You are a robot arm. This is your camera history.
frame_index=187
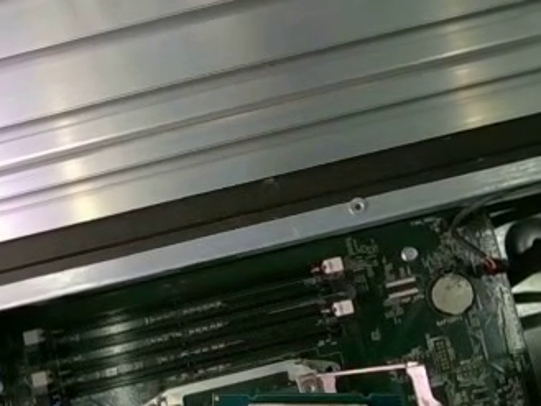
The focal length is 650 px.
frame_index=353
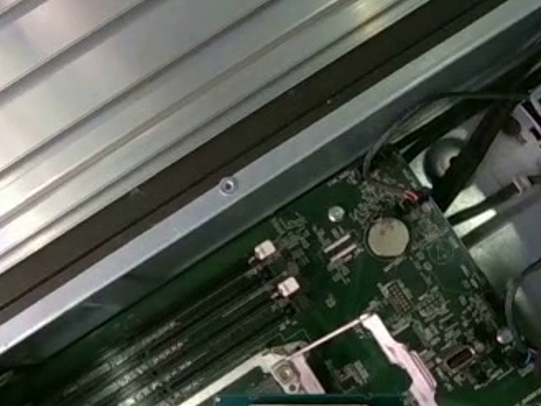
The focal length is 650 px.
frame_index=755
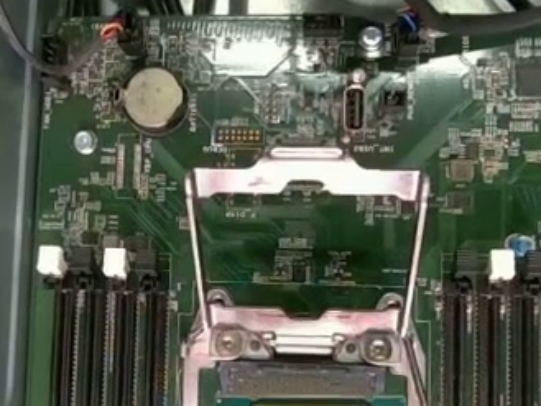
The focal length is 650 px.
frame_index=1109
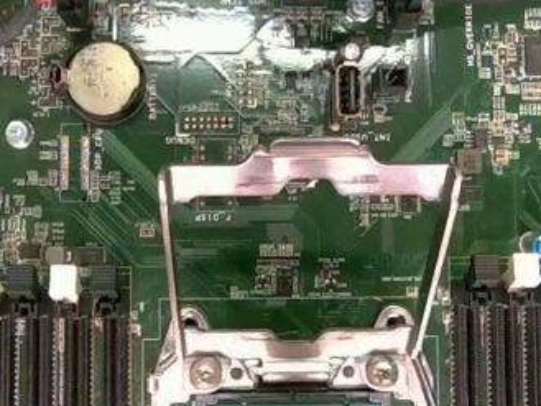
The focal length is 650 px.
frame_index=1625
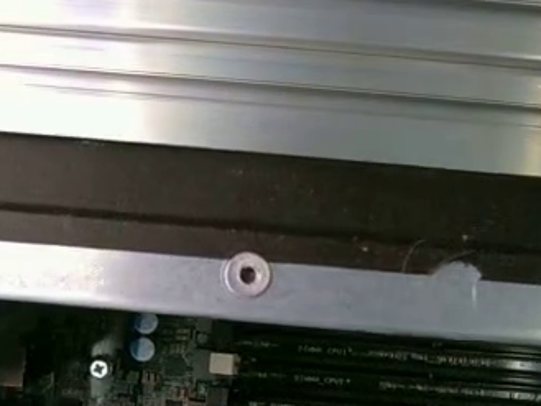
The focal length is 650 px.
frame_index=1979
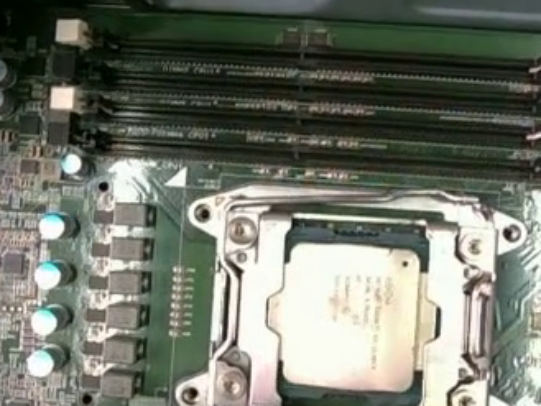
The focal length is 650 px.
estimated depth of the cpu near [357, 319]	7.5 in.
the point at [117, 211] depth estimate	7.7 in.
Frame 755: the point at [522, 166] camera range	8.2 in.
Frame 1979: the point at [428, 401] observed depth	7.5 in.
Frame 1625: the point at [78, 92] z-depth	9.9 in.
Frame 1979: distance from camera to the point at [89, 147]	7.6 in.
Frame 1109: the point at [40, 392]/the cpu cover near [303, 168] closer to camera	The cpu cover near [303, 168].
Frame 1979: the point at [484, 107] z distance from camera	7.8 in.
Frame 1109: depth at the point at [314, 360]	6.7 in.
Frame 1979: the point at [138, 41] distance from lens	8.0 in.
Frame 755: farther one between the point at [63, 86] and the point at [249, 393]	The point at [63, 86].
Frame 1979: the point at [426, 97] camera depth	7.8 in.
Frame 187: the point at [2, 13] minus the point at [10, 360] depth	2.0 in.
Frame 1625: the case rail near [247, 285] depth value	2.8 in.
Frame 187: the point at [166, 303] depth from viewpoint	12.7 in.
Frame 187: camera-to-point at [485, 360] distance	12.5 in.
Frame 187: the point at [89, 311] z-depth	12.7 in.
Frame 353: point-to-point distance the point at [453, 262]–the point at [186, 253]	5.2 in.
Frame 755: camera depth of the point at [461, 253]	8.0 in.
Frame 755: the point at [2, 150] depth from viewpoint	7.9 in.
